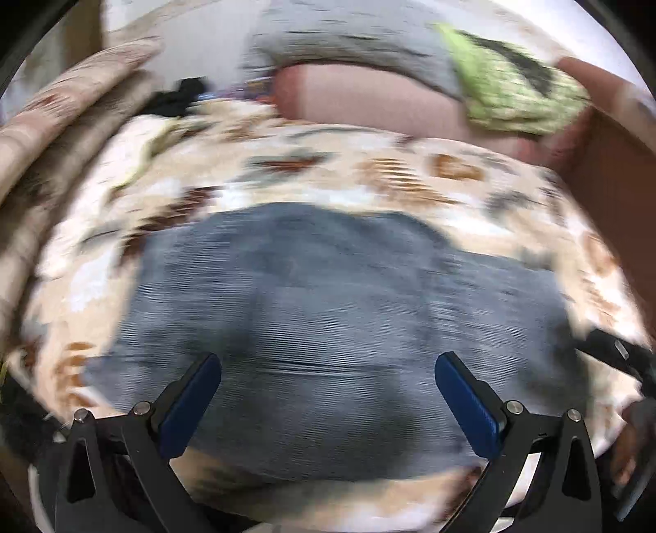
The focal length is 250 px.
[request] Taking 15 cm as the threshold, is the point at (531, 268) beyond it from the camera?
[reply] yep
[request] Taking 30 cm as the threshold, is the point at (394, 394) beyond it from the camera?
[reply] nope
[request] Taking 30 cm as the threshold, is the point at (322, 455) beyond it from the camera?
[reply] nope
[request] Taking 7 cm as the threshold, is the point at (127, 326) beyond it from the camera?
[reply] yep
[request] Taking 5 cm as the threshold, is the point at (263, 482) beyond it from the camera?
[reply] yep
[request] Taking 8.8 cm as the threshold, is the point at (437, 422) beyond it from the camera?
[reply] yep
